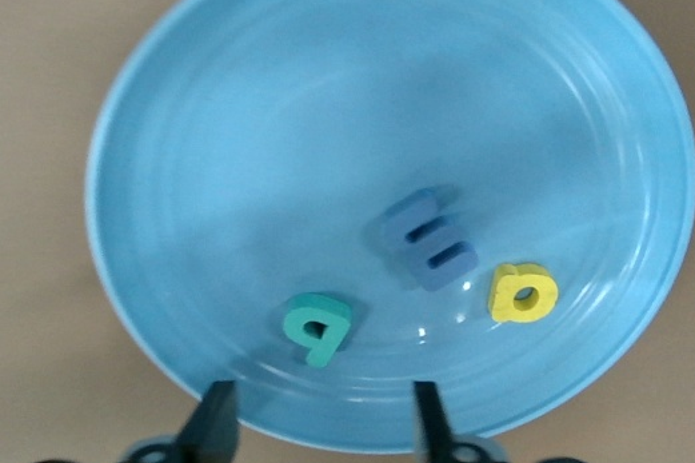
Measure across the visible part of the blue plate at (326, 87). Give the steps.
Actual size ≈ 19.1 cm
Edges: (90, 247), (691, 127)
Apparent size = √((691 - 90)² + (247 - 127)²) = 613 px
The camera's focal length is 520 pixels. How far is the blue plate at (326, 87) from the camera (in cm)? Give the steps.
Depth = focal length · actual size / apparent size = 520 · 19.1 / 613 = 16.2 cm
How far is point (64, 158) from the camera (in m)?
0.18
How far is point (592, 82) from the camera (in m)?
0.16
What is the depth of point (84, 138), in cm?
17.7
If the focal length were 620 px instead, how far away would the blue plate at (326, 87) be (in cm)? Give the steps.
Depth = focal length · actual size / apparent size = 620 · 19.1 / 613 = 19.3 cm
